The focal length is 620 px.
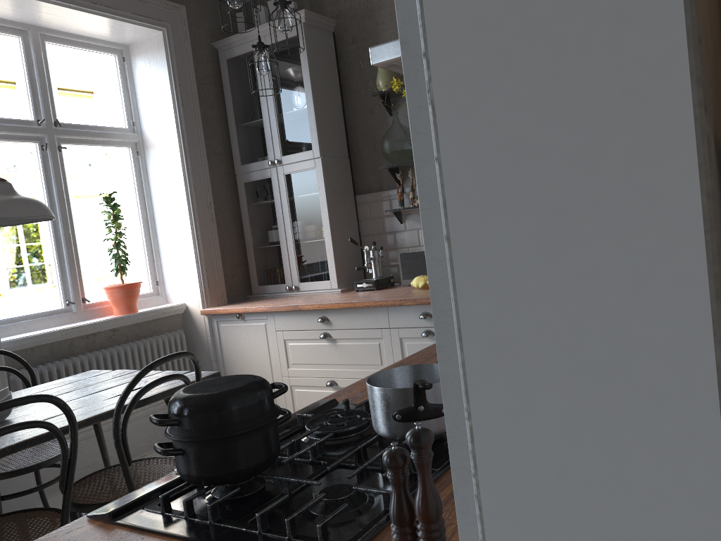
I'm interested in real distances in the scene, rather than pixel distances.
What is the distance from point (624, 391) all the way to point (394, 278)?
4.06 metres

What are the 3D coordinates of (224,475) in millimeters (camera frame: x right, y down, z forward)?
(-250, 314, 958)

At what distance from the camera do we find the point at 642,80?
379 mm

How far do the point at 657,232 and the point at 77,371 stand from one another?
12.8ft

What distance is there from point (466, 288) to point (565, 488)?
155 mm

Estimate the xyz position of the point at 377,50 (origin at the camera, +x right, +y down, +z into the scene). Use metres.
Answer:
(-0.03, -0.62, 1.75)

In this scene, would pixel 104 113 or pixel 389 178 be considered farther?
pixel 104 113

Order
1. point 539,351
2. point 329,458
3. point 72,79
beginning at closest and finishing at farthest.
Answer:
point 539,351 → point 329,458 → point 72,79

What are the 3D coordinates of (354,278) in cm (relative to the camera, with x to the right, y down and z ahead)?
(-24, 6, 445)

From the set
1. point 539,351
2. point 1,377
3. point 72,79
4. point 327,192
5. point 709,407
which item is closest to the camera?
point 709,407

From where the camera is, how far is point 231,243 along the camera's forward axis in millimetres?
4641

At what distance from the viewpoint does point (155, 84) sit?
14.2ft

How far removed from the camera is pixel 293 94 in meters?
4.29

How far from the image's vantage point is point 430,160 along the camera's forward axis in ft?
1.67

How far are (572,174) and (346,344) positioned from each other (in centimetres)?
340

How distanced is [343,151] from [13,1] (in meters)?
2.13

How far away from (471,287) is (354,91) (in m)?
4.26

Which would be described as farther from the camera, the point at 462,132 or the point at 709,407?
the point at 462,132

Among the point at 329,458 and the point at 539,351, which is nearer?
the point at 539,351

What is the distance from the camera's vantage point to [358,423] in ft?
4.09

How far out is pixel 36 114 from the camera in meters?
3.86

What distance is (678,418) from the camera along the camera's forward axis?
39 centimetres

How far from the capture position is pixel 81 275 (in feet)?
13.2
